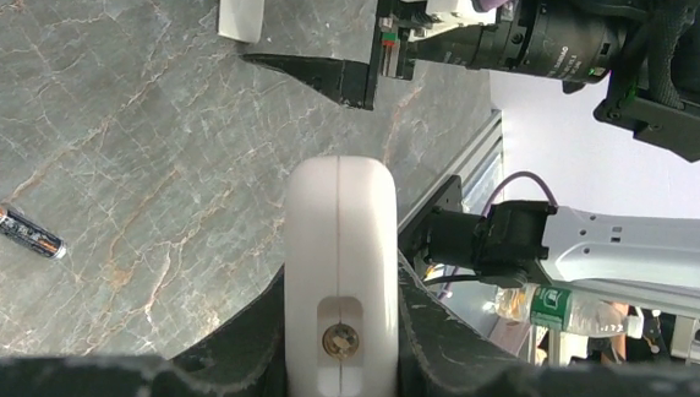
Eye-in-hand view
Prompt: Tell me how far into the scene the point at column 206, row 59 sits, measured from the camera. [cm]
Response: 31.3 centimeters

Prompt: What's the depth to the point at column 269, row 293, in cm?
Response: 10.7 centimeters

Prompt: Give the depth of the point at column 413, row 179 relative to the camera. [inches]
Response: 23.0 inches

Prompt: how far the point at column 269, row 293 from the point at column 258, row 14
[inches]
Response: 10.7 inches

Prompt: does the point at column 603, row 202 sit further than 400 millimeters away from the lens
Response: Yep

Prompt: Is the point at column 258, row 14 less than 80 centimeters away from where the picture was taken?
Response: Yep

